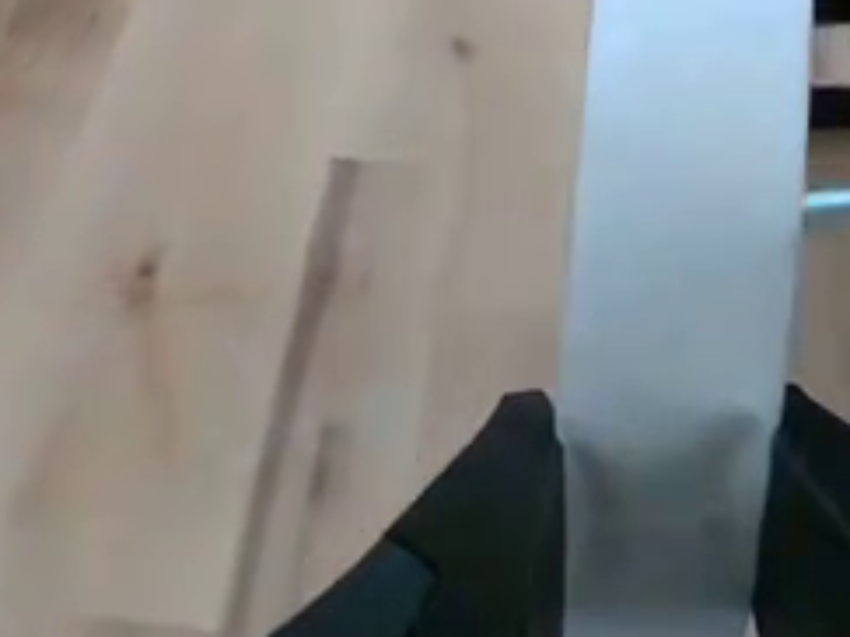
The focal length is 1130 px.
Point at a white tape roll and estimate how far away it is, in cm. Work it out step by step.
Position in the image: (694, 99)
Edge pixels: (575, 237), (794, 257)
Size in pixels = √((794 - 575)² + (257 - 237)²) = 220 px
Real size ≈ 1.8 cm
Distance = focal length · real size / size in pixels = 1130 · 1.8 / 220 = 9.2 cm
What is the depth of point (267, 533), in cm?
31.7
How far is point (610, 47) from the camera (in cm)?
9.4
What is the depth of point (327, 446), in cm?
33.4
